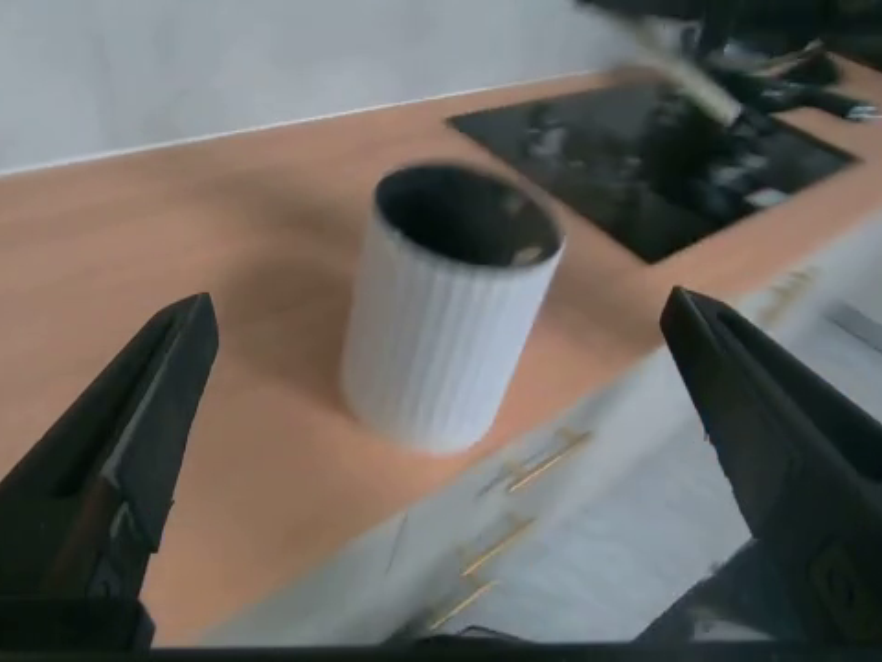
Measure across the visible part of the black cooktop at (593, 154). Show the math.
Physical span ~ 46.5 cm
Edges: (463, 114), (765, 207)
Apparent span = sqrt((765 - 463)**2 + (207 - 114)**2) = 316 px
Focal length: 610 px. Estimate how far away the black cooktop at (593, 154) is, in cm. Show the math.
Distance from the camera = focal length * physical span / apparent span = 610 * 46.5 / 316 = 89.8 cm
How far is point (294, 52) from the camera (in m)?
0.789
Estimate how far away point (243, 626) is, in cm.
37.9
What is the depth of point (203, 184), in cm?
69.2
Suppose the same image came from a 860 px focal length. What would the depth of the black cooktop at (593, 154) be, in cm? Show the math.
Distance from the camera = focal length * physical span / apparent span = 860 * 46.5 / 316 = 126.6 cm
